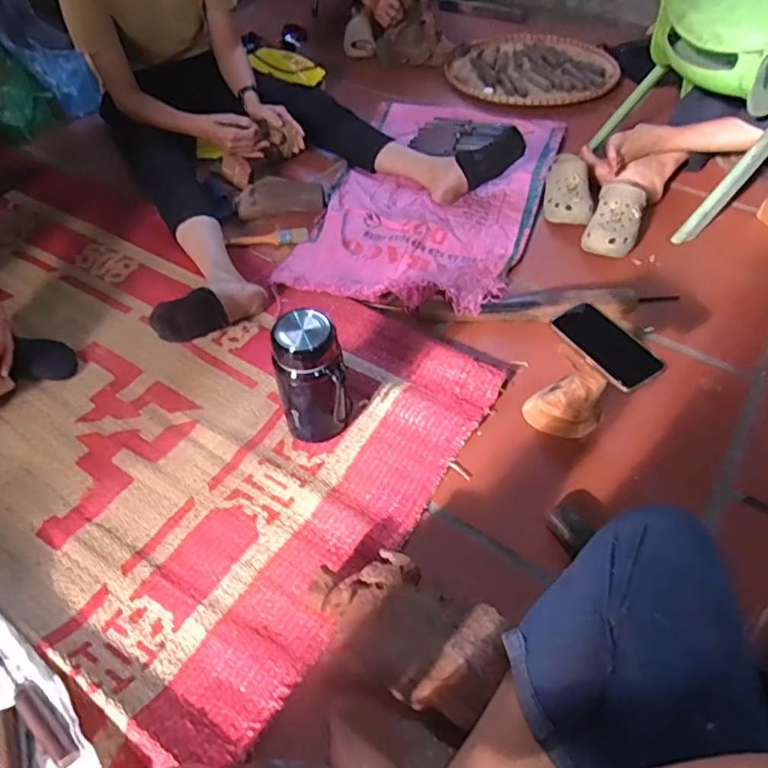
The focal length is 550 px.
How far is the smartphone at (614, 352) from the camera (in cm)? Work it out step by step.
Opposite edges: (565, 311), (647, 381)
True size across the line of sight ≈ 14.4 cm
Size in pixels = √((647 - 565)² + (381 - 311)²) = 108 px
Distance from the camera = focal length × true size / size in pixels = 550 × 14.4 / 108 = 73.3 cm
